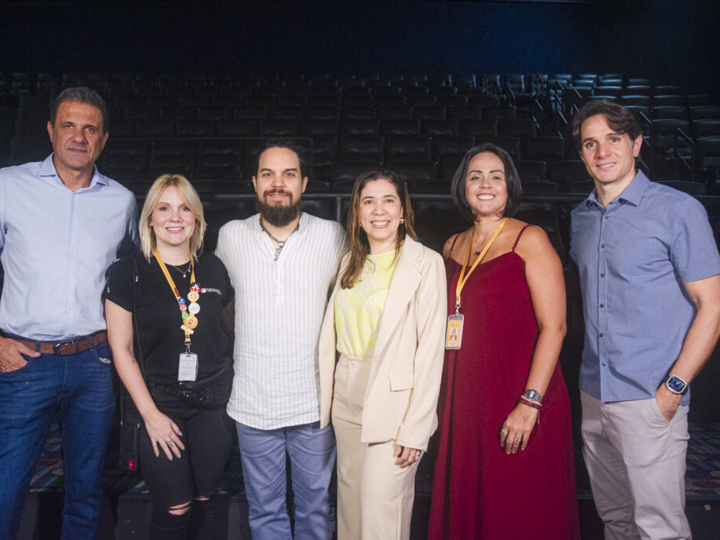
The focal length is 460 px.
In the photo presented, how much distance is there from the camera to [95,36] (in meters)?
9.75

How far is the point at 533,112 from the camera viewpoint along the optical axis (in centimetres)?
741

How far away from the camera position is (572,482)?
5.02 ft

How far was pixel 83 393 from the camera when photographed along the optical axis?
5.16 ft

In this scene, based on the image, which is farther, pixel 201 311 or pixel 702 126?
pixel 702 126

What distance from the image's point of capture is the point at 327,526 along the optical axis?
1622 mm

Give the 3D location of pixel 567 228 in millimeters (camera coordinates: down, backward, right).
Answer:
(-302, -3415, 1523)

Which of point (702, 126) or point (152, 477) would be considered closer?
point (152, 477)

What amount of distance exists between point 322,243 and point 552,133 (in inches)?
219

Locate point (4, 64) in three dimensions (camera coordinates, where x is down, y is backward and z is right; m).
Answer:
(-4.42, -9.61, -7.66)

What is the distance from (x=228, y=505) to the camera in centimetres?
185

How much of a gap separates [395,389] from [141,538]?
132 cm

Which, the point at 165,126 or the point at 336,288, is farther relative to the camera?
the point at 165,126

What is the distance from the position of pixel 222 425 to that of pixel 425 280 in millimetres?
846

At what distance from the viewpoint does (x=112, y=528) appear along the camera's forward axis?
1.84 metres

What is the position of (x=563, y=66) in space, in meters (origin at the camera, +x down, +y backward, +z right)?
(-4.52, -10.33, 4.50)

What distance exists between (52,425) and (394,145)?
4.03 metres

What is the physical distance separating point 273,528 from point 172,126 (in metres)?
5.44

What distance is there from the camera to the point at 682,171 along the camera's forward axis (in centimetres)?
497

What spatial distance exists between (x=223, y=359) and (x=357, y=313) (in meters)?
0.50

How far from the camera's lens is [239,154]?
502 cm
